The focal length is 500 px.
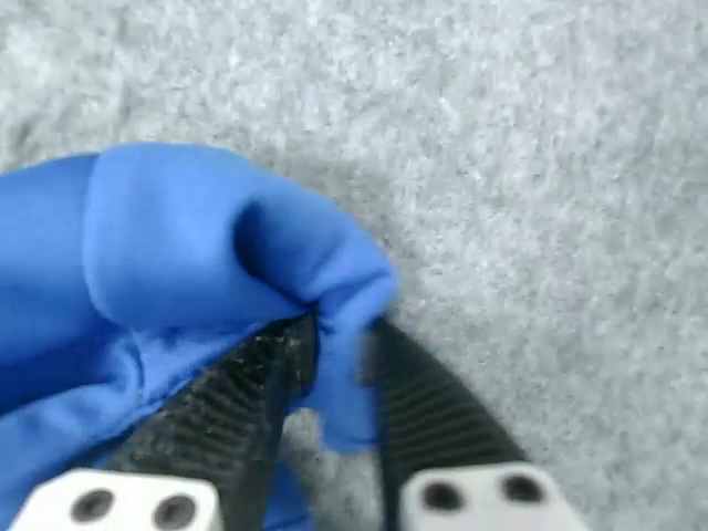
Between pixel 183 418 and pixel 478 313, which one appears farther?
pixel 478 313

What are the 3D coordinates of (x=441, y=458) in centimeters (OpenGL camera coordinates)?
(1.6, -3.3, -8.4)

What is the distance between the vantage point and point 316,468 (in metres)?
0.14

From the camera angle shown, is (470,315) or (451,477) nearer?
(451,477)

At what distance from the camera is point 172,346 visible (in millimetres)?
125

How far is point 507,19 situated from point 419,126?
33 millimetres

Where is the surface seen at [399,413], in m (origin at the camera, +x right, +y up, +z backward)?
(0.010, -0.030, -0.096)

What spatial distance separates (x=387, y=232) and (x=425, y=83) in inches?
1.54

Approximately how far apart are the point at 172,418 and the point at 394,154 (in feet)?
0.27

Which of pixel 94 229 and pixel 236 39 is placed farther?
pixel 236 39

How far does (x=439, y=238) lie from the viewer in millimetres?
132

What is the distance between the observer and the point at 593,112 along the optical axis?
126 mm

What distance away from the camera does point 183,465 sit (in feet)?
0.27

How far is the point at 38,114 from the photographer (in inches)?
5.12

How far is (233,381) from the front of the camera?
10.4 centimetres

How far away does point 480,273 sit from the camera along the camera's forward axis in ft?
0.43

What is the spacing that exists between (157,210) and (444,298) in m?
0.07

